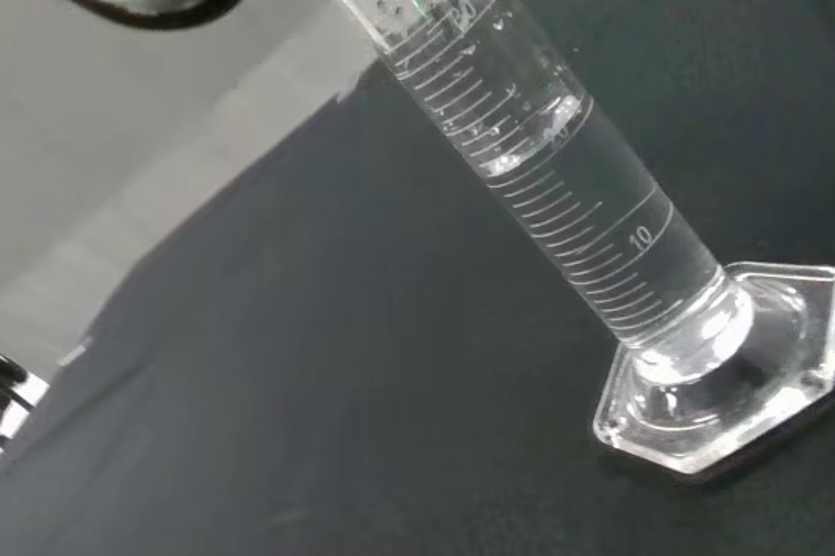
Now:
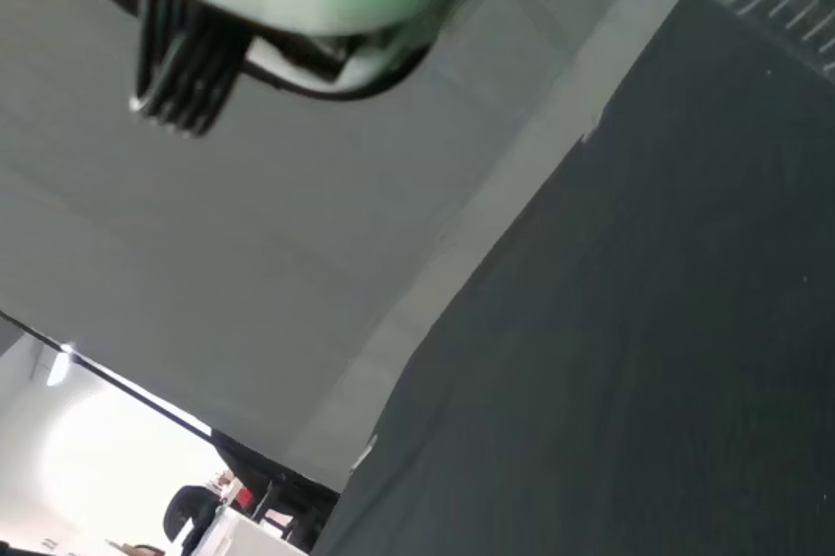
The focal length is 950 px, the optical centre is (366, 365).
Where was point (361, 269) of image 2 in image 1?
[90, 150]
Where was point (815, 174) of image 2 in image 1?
[520, 230]
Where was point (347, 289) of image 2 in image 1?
[71, 168]
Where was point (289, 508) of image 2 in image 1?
out of view
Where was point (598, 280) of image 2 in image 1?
[336, 255]
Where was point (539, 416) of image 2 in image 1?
[267, 368]
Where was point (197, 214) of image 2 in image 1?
out of view
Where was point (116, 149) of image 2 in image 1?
out of view
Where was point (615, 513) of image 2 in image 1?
[324, 472]
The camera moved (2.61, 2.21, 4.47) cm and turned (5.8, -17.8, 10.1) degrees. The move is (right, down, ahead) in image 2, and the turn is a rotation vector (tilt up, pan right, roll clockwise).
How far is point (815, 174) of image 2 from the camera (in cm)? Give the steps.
In image 1: (520, 230)
Lens distortion: small
Corrected for the turn = (520, 230) rotated by (-5.8, 17.8, -10.1) degrees = (824, 264)
Parallax in y = 264 − 174 = 90 px
Pixels from centre = 264 − 365 = -101 px
Depth = (focal length × move down − pixels from centre × move ahead) ÷ parallax = (950 × 2.21 − (-101) × 4.47) ÷ 90 = (2099.5 − (-451.47)) ÷ 90 = 2550.97 ÷ 90 = 28.3 cm
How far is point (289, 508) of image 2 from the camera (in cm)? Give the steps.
In image 1: out of view, so can't triangulate
Estimated depth ≈ 377.1 cm
